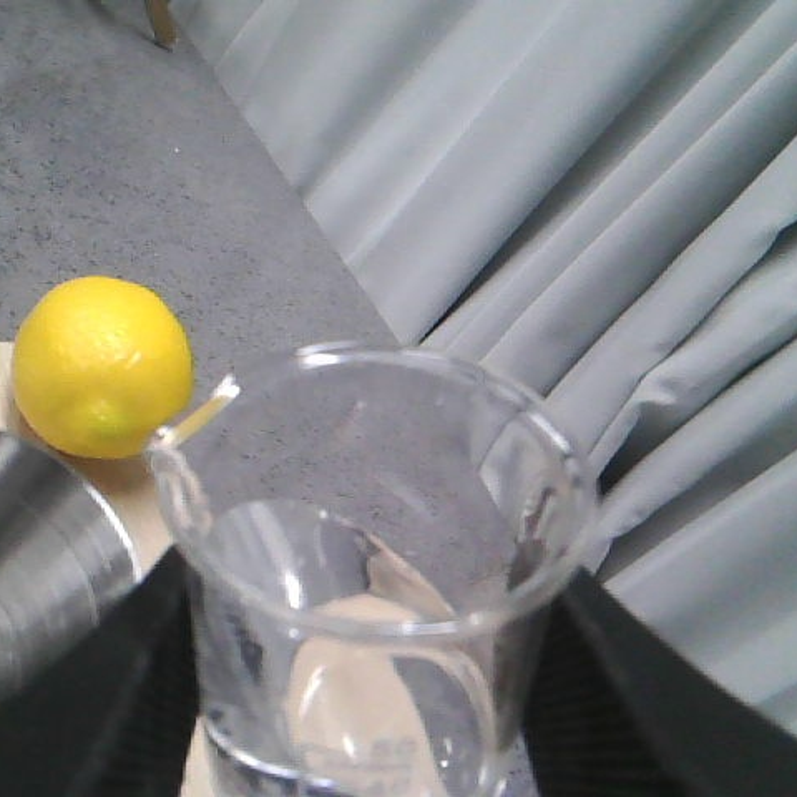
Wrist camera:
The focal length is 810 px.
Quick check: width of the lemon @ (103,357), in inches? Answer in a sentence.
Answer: To fit around the lemon @ (103,357), the fingers should spread 2.5 inches.
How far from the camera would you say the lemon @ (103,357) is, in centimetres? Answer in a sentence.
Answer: The lemon @ (103,357) lies at roughly 28.6 centimetres from the camera.
